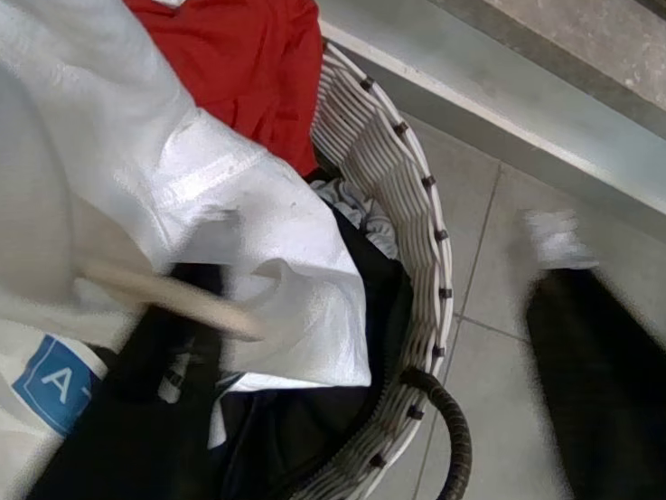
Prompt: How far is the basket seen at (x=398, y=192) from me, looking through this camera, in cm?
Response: From where the picture was taken, the basket seen at (x=398, y=192) is about 44 cm away.

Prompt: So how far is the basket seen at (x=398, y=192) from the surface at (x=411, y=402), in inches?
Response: The basket seen at (x=398, y=192) and the surface at (x=411, y=402) are 6 in apart.

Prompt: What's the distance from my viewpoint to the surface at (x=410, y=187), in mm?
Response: Looking through the camera, the surface at (x=410, y=187) is about 420 mm away.

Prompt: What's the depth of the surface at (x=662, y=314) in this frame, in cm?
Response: Looking through the camera, the surface at (x=662, y=314) is about 95 cm away.

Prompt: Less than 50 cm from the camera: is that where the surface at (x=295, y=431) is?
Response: yes

